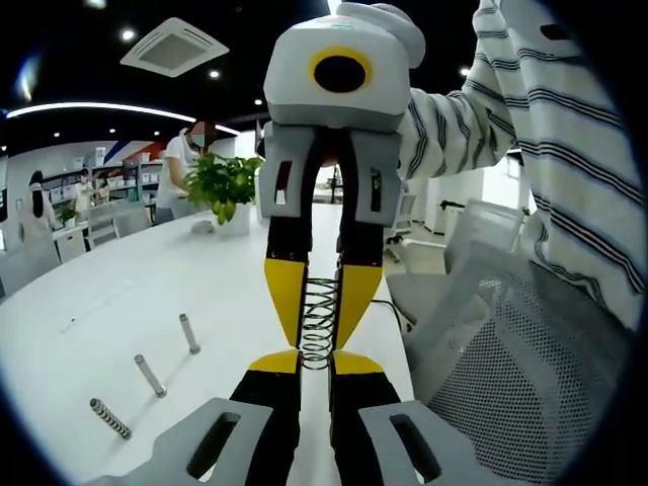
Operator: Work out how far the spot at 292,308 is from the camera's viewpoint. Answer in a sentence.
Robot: From the lens, the spot at 292,308 is about 104 millimeters away.
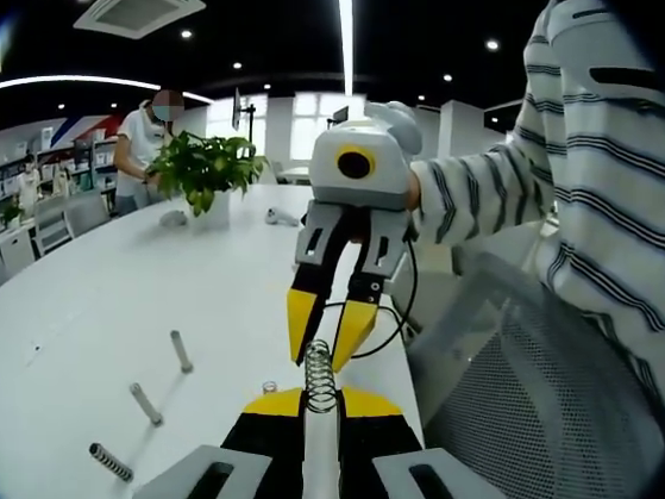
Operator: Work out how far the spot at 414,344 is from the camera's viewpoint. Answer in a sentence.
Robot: From the lens, the spot at 414,344 is about 321 millimeters away.
